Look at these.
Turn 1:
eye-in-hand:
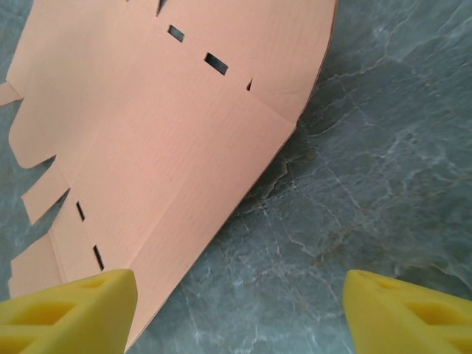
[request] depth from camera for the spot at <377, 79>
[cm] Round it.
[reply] Along the camera's viewing axis, the spot at <377, 79> is 11 cm out.
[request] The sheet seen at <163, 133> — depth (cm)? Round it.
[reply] The sheet seen at <163, 133> appears at a camera distance of 17 cm.
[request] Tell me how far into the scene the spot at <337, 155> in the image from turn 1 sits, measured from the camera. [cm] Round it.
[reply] Measured from the camera, the spot at <337, 155> in the image from turn 1 is 12 cm away.
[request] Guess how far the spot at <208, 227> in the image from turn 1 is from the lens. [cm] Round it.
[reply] From where the picture was taken, the spot at <208, 227> in the image from turn 1 is about 15 cm away.
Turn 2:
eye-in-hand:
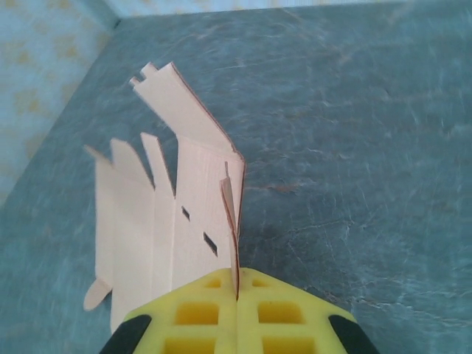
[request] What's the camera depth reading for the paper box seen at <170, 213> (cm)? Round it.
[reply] In this image, the depth of the paper box seen at <170, 213> is roughly 22 cm.
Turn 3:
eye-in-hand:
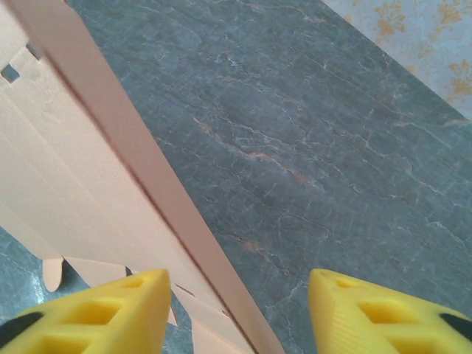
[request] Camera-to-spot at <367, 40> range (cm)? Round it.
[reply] In camera coordinates, the spot at <367, 40> has a depth of 46 cm.
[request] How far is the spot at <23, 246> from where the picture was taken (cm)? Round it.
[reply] From where the picture was taken, the spot at <23, 246> is about 31 cm away.
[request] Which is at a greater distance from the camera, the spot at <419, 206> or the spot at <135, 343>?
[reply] Comparing the spot at <135, 343> and the spot at <419, 206>, the more distant object is the spot at <419, 206>.
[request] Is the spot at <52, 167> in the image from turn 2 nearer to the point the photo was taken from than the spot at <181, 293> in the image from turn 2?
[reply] no
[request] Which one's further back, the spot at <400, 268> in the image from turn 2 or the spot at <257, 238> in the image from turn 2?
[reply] Of the spot at <400, 268> in the image from turn 2 and the spot at <257, 238> in the image from turn 2, the camera is farther from the spot at <257, 238> in the image from turn 2.
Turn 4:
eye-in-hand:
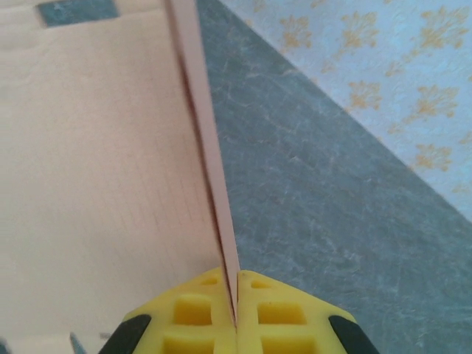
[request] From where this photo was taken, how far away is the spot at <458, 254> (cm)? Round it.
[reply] From the viewpoint of this photo, the spot at <458, 254> is 43 cm away.
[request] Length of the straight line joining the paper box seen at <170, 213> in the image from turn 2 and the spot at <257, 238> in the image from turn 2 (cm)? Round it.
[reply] Between the paper box seen at <170, 213> in the image from turn 2 and the spot at <257, 238> in the image from turn 2, the distance is 10 cm.
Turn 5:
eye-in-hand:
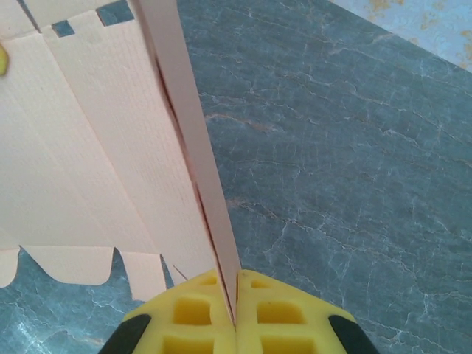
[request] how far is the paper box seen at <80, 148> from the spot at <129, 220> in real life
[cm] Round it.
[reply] The vector from the spot at <129, 220> to the paper box seen at <80, 148> has a length of 6 cm.
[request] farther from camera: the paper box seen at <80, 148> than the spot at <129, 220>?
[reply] no
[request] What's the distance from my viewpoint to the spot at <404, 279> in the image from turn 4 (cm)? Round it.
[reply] By my estimate, the spot at <404, 279> in the image from turn 4 is 37 cm from the camera.
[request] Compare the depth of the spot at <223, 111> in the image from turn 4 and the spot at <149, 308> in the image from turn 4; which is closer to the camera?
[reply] Looking at the spot at <223, 111> in the image from turn 4 and the spot at <149, 308> in the image from turn 4, what sits nearer the lens is the spot at <149, 308> in the image from turn 4.
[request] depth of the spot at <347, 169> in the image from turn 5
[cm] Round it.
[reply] The camera is separated from the spot at <347, 169> in the image from turn 5 by 32 cm.
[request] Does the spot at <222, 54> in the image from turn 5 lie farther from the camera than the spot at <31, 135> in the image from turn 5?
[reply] yes
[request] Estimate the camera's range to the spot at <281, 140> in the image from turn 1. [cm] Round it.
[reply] The distance between the lens and the spot at <281, 140> in the image from turn 1 is 13 cm.
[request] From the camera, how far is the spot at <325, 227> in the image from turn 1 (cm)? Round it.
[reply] The estimated depth of the spot at <325, 227> in the image from turn 1 from the camera is 12 cm.
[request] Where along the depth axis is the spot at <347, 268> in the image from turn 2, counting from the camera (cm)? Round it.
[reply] The spot at <347, 268> in the image from turn 2 lies at roughly 24 cm from the camera.
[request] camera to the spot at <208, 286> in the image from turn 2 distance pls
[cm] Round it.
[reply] The photo places the spot at <208, 286> in the image from turn 2 at a depth of 8 cm.
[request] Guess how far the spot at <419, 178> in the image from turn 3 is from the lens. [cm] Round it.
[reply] The distance between the lens and the spot at <419, 178> in the image from turn 3 is 34 cm.
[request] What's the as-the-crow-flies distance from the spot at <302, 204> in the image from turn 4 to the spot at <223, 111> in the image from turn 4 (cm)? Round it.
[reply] From the spot at <302, 204> in the image from turn 4 to the spot at <223, 111> in the image from turn 4 it is 15 cm.
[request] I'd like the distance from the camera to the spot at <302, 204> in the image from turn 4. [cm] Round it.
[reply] By my estimate, the spot at <302, 204> in the image from turn 4 is 36 cm from the camera.
